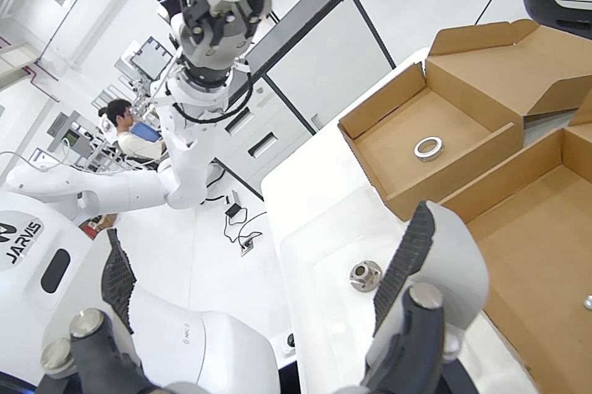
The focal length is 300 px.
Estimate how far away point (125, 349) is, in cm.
7.8
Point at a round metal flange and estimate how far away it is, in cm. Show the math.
Pixel: (428, 149)
Edges: (415, 155), (442, 142)
Size in pixels = √((442 - 415)² + (155 - 142)²) = 30 px
Real size ≈ 5.3 cm
Depth = focal length · real size / size in pixels = 300 · 5.3 / 30 = 53.0 cm
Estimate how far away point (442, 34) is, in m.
0.603
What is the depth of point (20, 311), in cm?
30.9
